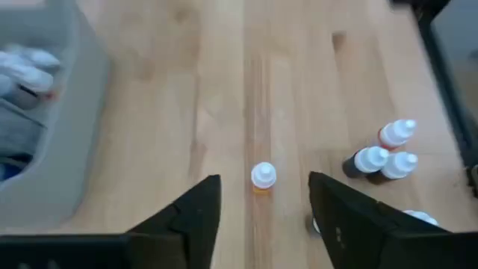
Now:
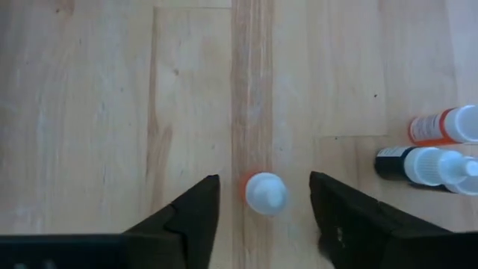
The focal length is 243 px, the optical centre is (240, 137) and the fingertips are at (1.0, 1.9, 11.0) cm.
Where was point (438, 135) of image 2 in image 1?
[379, 144]
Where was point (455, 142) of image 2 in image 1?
[389, 147]
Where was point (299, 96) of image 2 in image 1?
[289, 125]
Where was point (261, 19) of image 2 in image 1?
[262, 79]
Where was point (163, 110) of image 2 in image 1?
[200, 137]
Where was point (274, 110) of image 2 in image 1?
[272, 134]
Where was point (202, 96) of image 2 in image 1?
[225, 127]
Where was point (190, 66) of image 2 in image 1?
[218, 109]
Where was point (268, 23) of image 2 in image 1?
[267, 81]
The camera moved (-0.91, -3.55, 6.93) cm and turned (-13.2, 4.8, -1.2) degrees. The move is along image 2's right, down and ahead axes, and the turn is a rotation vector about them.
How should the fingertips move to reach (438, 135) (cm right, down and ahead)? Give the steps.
Match in image 1: (379, 144)
Lens distortion: small
Without the rotation = (379, 144) rotated by (13.2, -4.8, 1.2) degrees = (356, 91)
Shift in x = 356 - 438 = -82 px
Pixels from centre = 356 - 240 = 116 px
Depth = (focal length * move right - pixels from centre * move ahead) / shift = (243 * (-0.91) - 116 * 6.93) / (-82) = (-221.13 - 803.88) / (-82) = -1025.01 / (-82) = 12.5 cm
Right of the camera ≈ 10.4 cm
Down from the camera ≈ -0.1 cm
Offset = (right, down, depth) - fingertips = (10.4, -0.1, 12.5) - (1.0, 1.9, 11.0) = (9.4, -2.0, 1.5) cm
Is that point where the fingertips would close? no
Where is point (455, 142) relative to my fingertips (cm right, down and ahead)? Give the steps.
Match in image 1: (389, 147)
Lens distortion: small
Without the rotation = (389, 147) rotated by (13.2, -4.8, 1.2) degrees = (365, 94)
Shift in x = 365 - 455 = -90 px
Pixels from centre = 365 - 240 = 125 px
Depth = (focal length * move right - pixels from centre * move ahead) / shift = (243 * (-0.91) - 125 * 6.93) / (-90) = (-221.13 - 866.25) / (-90) = -1087.38 / (-90) = 12.1 cm
Right of the camera = (x - centre x) * depth / focal length = (455 - 240) * 12.1 / 243 = 10.7 cm
Down from the camera = (y - centre y) * depth / focal length = (142 - 137) * 12.1 / 243 = 0.2 cm
Offset = (right, down, depth) - fingertips = (10.7, 0.2, 12.1) - (1.0, 1.9, 11.0) = (9.7, -1.7, 1.1) cm
Is that point where the fingertips would close? no
